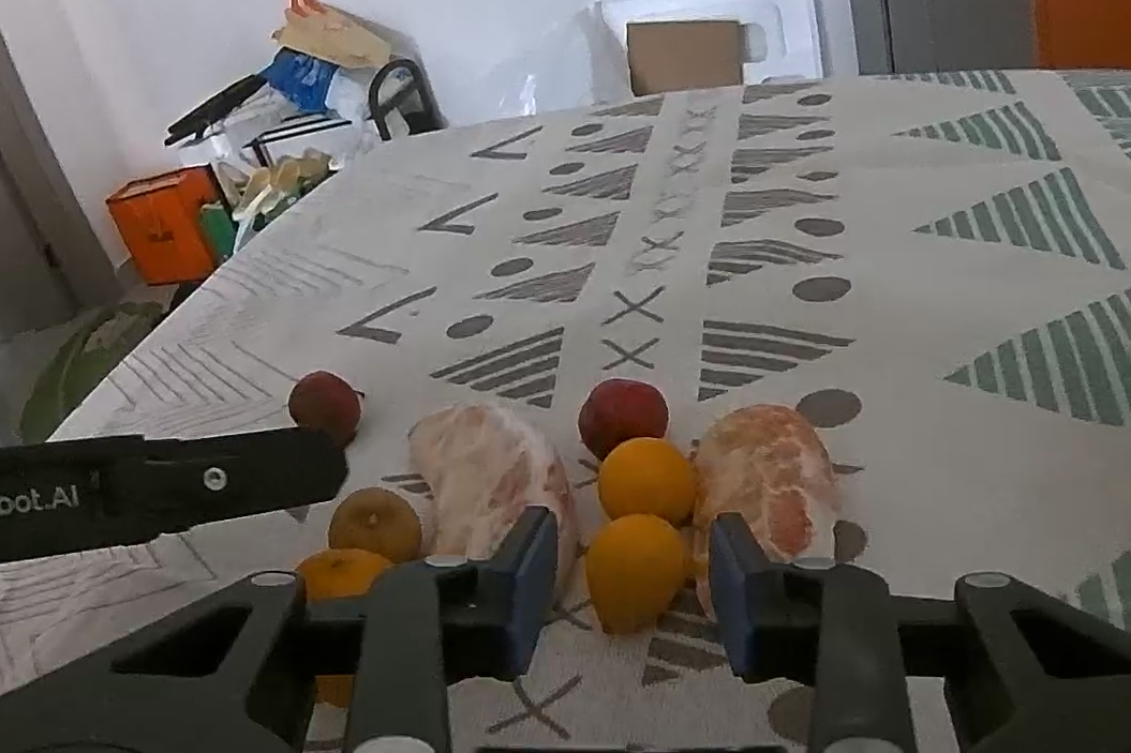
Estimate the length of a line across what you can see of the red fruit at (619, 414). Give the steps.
True size ≈ 2.6 cm
Endpoints: (577, 431), (663, 398)
Size in the image = √((663 - 577)² + (431 - 398)²) = 92 px
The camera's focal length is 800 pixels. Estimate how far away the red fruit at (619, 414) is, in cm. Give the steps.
Distance = focal length · true size / size in the image = 800 · 2.6 / 92 = 22.6 cm
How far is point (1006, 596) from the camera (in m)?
0.081
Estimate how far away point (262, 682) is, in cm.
6.6
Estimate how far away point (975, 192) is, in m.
0.296
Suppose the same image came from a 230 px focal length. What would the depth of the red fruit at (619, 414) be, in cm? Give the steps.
Distance = focal length · true size / size in the image = 230 · 2.6 / 92 = 6.5 cm
